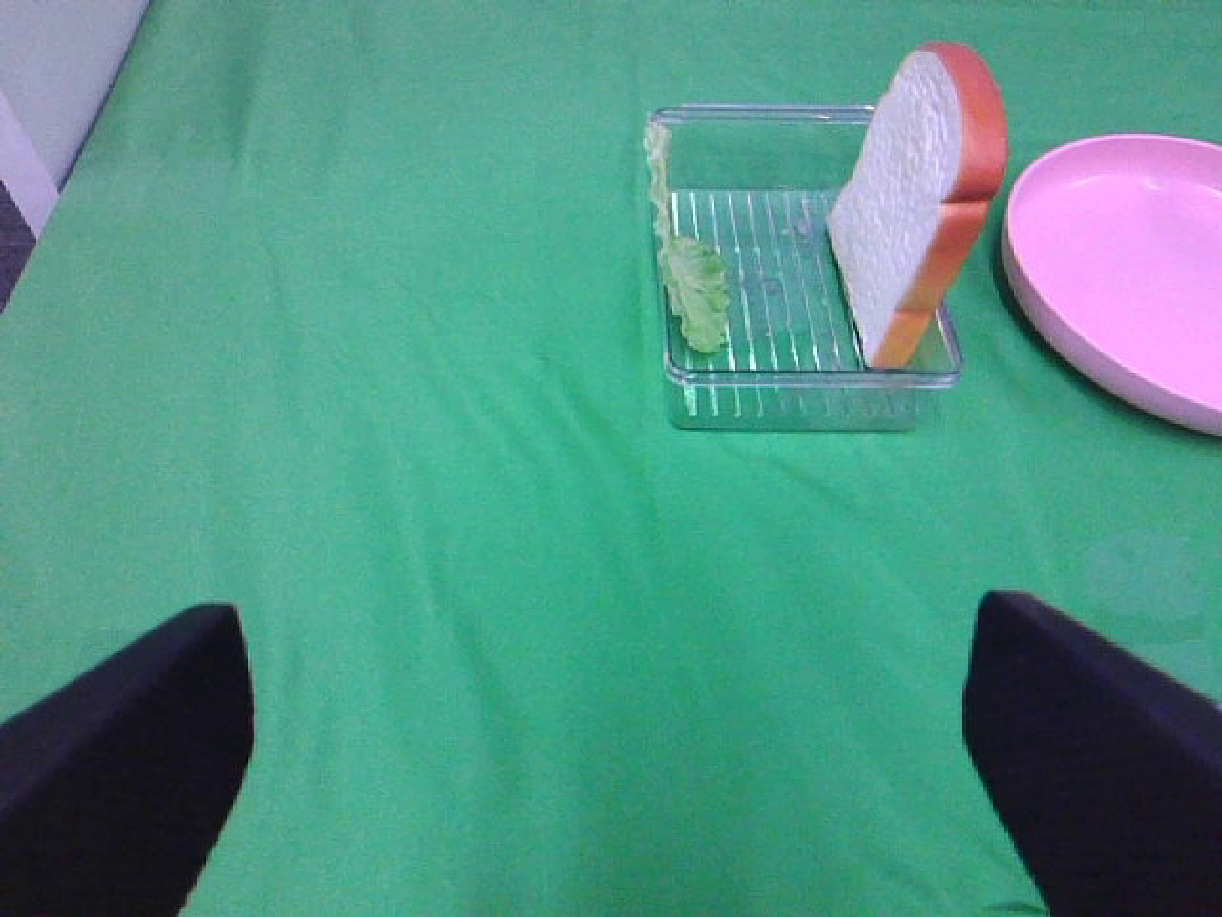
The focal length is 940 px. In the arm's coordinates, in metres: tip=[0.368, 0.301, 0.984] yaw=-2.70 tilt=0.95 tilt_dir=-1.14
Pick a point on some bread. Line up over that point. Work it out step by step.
Bread: pixel (905, 220)
Going straight down, the gripper lands at: (580, 911)
Offset right in the image ≈ 0.143 m
Offset up in the image ≈ 0.274 m
Image right, in the arm's axes = (cos(yaw), sin(yaw)) = (cos(-2.70), sin(-2.70)) = (-0.904, -0.427)
Image up, in the arm's axes = (-sin(yaw), cos(yaw)) = (0.427, -0.904)
Move = offset right * image right + offset up * image up = 0.143 * (-0.904, -0.427) + 0.274 * (0.427, -0.904) = (-0.012, -0.309) m
New position = tip + move = (0.368, 0.301) + (-0.012, -0.309) = (0.356, -0.008) m
Length of the move = sqrt((-0.012)^2 + (-0.309)^2) = 0.309 m
Lined up before the move (within 0.02 m)? 0.309 >= 0.02, so no
